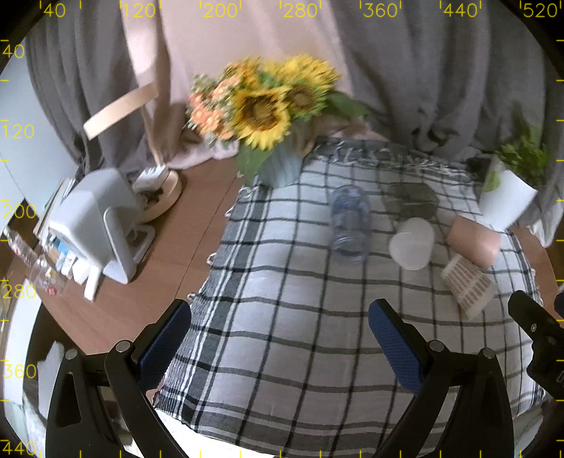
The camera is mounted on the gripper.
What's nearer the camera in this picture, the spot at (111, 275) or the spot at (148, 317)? That would be the spot at (148, 317).
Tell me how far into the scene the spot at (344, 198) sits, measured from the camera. Maybe 32.0 centimetres.
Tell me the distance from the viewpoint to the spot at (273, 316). Around 28.6 centimetres.
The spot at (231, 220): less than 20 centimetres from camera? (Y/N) N
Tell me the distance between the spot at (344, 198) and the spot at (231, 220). I'd say 21.3 centimetres.
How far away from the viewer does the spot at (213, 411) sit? Roughly 20.4 centimetres.
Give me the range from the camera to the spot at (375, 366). Close to 22.3 centimetres.
